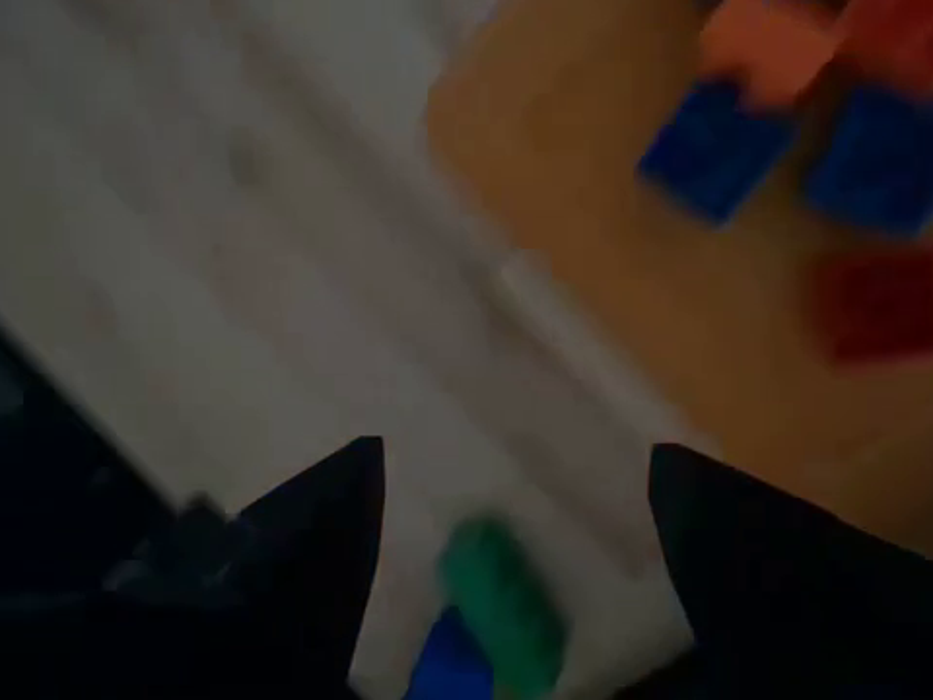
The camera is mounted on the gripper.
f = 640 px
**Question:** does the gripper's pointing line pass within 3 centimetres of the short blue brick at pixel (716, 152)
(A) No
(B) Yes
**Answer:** A

